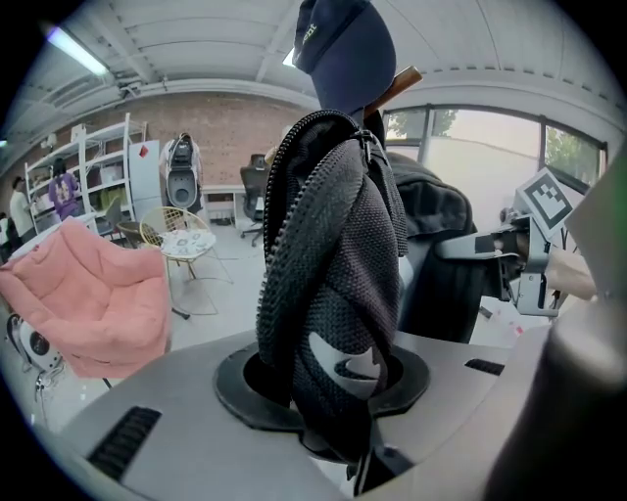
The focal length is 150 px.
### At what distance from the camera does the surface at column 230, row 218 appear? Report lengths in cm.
264.1 centimetres

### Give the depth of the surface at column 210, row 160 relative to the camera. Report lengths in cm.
207.8 centimetres

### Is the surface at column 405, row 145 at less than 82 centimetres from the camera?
no

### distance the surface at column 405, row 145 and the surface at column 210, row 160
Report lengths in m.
3.402 metres

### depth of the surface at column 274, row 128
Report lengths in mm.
2353 millimetres

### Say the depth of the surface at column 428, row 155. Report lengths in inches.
68.2 inches

